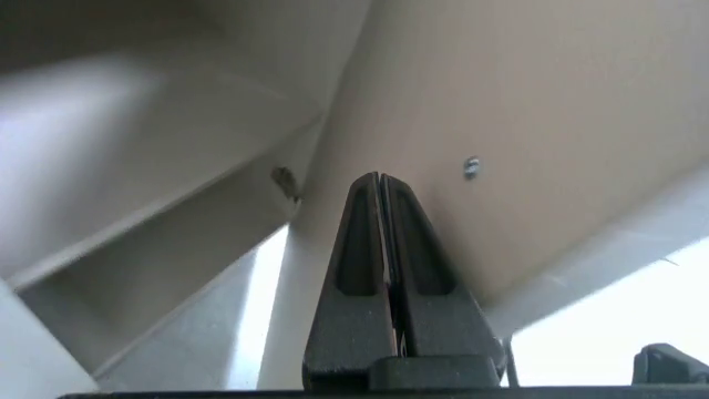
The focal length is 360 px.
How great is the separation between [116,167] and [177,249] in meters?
0.27

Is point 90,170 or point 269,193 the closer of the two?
point 90,170

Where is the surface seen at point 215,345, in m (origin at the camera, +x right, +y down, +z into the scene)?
(-0.263, 0.267, 0.681)

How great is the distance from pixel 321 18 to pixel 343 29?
0.120ft

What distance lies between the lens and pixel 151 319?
1.614ft

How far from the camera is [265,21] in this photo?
1.627 ft

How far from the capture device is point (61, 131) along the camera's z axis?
328 millimetres

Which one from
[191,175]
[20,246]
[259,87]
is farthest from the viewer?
[259,87]

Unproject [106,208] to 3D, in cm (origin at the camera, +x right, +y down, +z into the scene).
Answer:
(-20.6, 0.5, 30.0)

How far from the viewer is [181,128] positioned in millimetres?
388

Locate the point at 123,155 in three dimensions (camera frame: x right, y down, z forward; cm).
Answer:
(-21.7, -4.5, 33.8)

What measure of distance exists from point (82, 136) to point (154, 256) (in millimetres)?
262

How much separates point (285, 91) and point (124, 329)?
15.14 inches

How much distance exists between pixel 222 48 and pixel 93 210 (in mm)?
322

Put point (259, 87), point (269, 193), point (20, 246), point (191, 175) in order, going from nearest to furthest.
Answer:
point (20, 246) → point (191, 175) → point (259, 87) → point (269, 193)

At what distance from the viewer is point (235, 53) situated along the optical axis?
0.52 meters

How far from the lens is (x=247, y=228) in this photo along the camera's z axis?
0.64 metres

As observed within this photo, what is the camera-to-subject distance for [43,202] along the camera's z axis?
282mm

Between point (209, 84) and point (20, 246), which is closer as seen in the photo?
point (20, 246)

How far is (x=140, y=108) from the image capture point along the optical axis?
1.256ft

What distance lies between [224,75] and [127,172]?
20.7 cm

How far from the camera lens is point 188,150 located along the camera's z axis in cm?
37.4

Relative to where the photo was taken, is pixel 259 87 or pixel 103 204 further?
pixel 259 87
